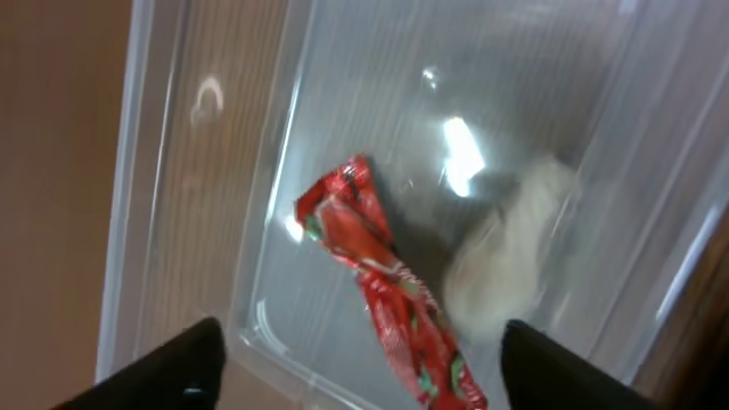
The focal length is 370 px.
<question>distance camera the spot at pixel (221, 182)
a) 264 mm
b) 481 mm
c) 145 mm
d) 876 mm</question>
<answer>a</answer>
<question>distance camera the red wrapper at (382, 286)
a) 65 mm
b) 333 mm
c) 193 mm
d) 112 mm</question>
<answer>c</answer>
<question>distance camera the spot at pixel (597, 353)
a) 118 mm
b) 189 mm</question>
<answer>b</answer>
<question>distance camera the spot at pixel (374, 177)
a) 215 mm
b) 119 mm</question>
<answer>a</answer>
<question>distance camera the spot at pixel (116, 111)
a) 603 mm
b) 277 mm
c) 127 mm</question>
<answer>b</answer>
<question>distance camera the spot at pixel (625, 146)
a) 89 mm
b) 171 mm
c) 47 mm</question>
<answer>b</answer>
